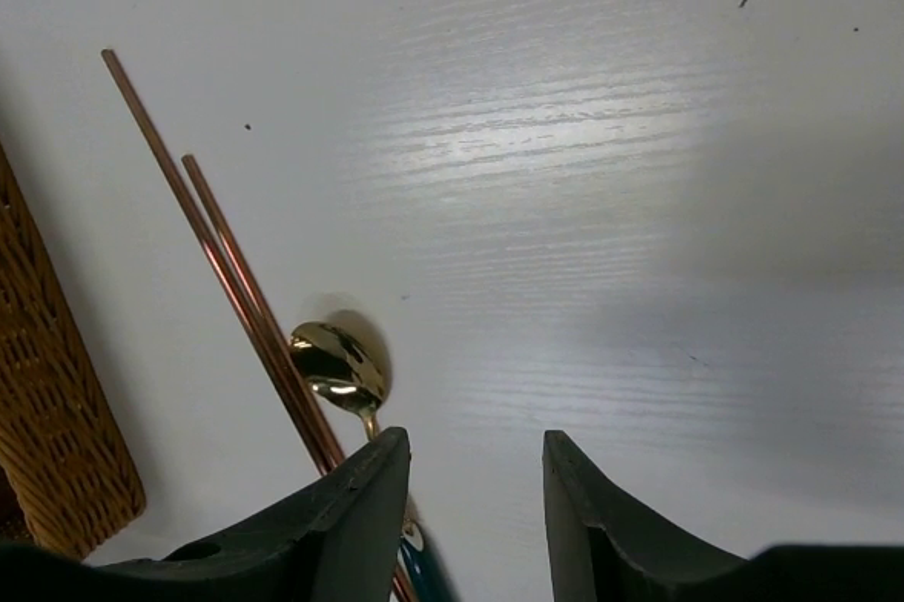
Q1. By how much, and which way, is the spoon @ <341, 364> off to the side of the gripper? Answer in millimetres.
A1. 54 mm to the left

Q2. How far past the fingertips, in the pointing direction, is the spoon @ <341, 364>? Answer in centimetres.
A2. 6.6 cm

